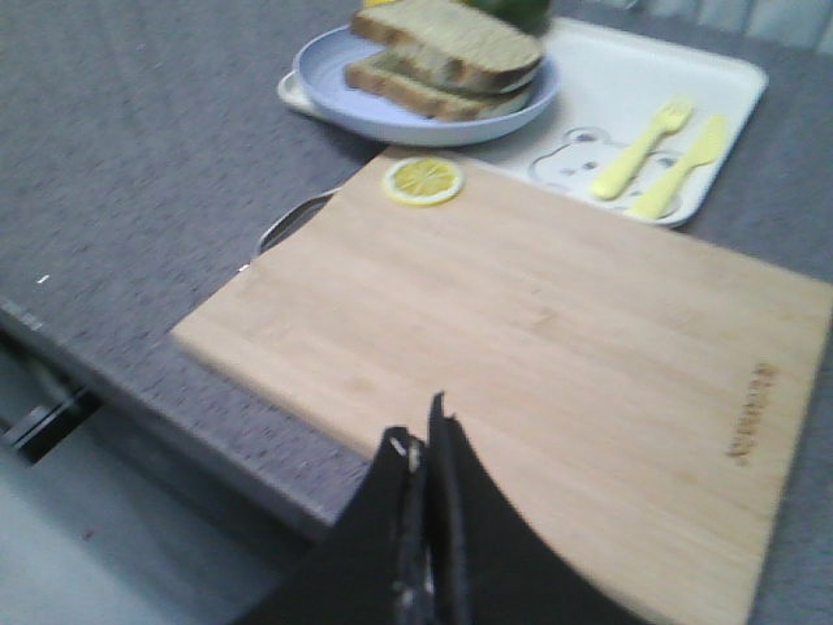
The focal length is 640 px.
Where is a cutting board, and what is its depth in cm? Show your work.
Position in the image: (622, 365)
Opposite edges: (235, 276), (788, 469)
Apparent size = √((788 - 235)² + (469 - 276)²) = 586 px
Real size ≈ 32.4 cm
Depth = focal length · real size / apparent size = 640 · 32.4 / 586 = 35.4 cm
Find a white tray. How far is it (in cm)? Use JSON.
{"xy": [620, 74], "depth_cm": 61.6}
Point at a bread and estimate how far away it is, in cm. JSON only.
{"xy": [456, 46], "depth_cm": 51.3}
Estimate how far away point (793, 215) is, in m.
0.474
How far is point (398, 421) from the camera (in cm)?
33.4
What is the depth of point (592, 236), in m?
0.434
